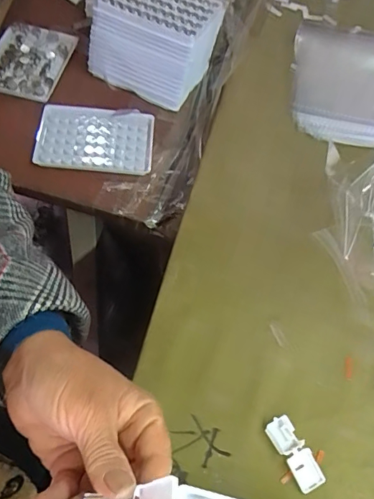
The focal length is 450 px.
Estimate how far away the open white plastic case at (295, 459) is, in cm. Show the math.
Edges: (273, 417), (317, 488)
True size ≈ 6.2 cm
Apparent size = √((317 − 273)² + (488 − 417)²) = 84 px
Distance from the camera = focal length × true size ÷ apparent size = 450 × 6.2 ÷ 84 = 33.2 cm
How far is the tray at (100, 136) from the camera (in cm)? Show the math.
Edges: (35, 135), (152, 145)
True size ≈ 13.5 cm
Apparent size = √((152 − 35)² + (145 − 135)²) = 117 px
Distance from the camera = focal length × true size ÷ apparent size = 450 × 13.5 ÷ 117 = 51.9 cm
